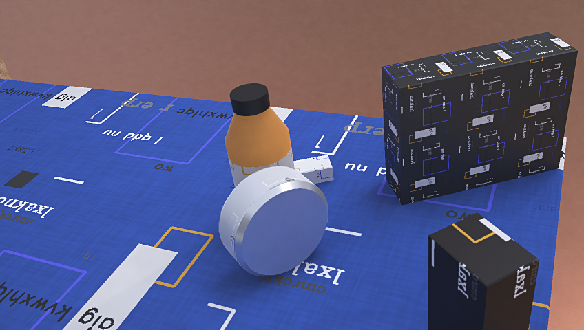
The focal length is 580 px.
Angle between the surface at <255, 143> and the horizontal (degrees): 63
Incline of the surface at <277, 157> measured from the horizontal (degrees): 90
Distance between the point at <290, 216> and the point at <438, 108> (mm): 150
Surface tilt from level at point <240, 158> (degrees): 90
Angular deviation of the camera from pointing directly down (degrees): 56
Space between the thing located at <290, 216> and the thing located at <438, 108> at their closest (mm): 79
